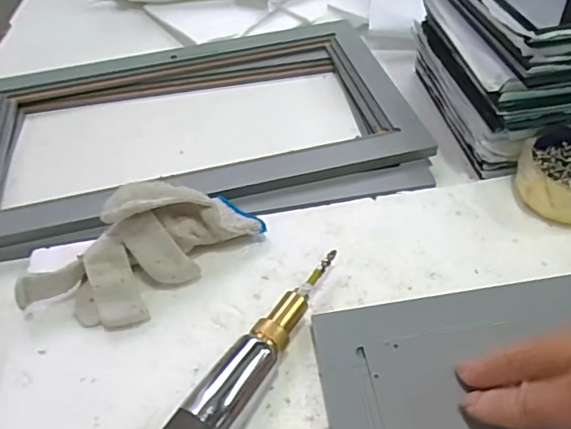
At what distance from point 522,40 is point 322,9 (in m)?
0.335

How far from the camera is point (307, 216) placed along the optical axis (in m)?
0.417

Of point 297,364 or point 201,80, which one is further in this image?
point 201,80

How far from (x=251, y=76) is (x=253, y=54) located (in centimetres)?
3.7

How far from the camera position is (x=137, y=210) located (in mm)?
345

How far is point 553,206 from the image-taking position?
0.382 m

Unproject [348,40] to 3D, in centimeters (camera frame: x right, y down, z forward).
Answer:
(7.1, -19.6, 58.9)

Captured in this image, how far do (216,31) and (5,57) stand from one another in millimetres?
284

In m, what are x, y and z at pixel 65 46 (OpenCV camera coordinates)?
(-0.297, -0.227, 0.710)

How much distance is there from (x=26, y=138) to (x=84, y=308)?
0.269 meters

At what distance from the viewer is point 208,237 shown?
0.383m

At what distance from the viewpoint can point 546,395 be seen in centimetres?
21.9

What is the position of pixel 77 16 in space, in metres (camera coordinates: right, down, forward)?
(-0.301, -0.285, 0.760)

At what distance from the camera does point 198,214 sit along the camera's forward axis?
37.8cm

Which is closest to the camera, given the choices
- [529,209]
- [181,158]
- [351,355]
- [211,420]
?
[211,420]

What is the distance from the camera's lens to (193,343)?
0.343 meters

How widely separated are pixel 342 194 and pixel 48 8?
59.5 centimetres

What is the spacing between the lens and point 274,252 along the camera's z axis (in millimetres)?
392

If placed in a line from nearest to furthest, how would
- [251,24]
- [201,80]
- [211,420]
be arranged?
[211,420] < [201,80] < [251,24]

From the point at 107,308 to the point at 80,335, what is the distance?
0.087 ft

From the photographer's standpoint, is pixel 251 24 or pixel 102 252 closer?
pixel 102 252

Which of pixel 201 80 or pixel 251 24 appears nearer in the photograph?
pixel 201 80

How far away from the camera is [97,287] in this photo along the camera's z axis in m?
0.350
